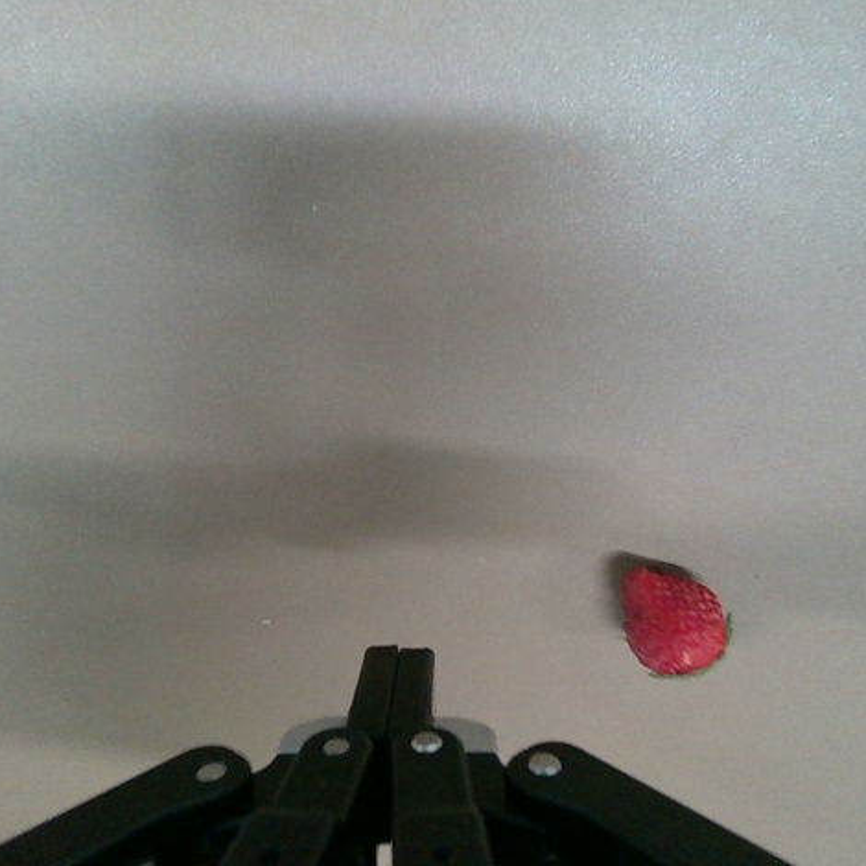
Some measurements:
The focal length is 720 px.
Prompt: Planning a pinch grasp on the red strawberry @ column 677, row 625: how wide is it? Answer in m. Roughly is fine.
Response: Roughly 0.03 meters

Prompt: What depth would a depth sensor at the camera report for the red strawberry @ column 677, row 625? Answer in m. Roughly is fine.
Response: Roughly 0.22 meters

